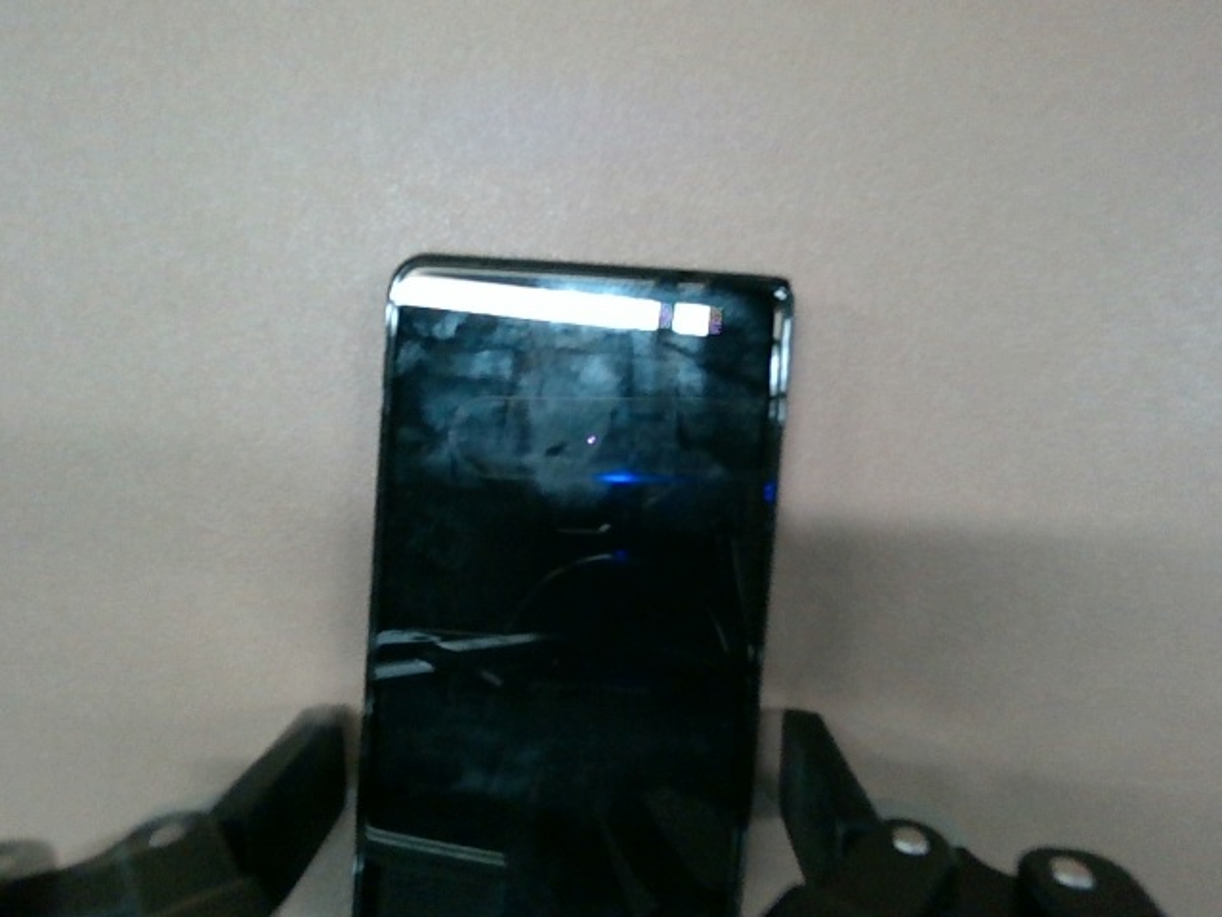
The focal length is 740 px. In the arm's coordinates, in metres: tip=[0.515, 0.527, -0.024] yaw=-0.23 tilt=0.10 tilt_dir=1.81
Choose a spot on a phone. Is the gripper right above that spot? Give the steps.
Phone: pixel (583, 415)
Spot straight below the gripper: (567, 730)
Gap right in the picture: about 0.008 m
Gap up in the picture: about 0.069 m
Picture right, in the arm's axes = (cos(yaw), sin(yaw)) = (cos(-0.23), sin(-0.23)) = (0.974, -0.228)
Picture up, in the arm's axes = (-sin(yaw), cos(yaw)) = (0.228, 0.974)
Move = gap right * picture right + gap up * picture up = 0.008 * (0.974, -0.228) + 0.069 * (0.228, 0.974) = (0.024, 0.065) m
New position = tip + move = (0.515, 0.527) + (0.024, 0.065) = (0.539, 0.592) m
Length of the move = sqrt(0.024^2 + 0.065^2) = 0.069 m
Lined up (within 0.02 m)? 0.069 >= 0.02, so no
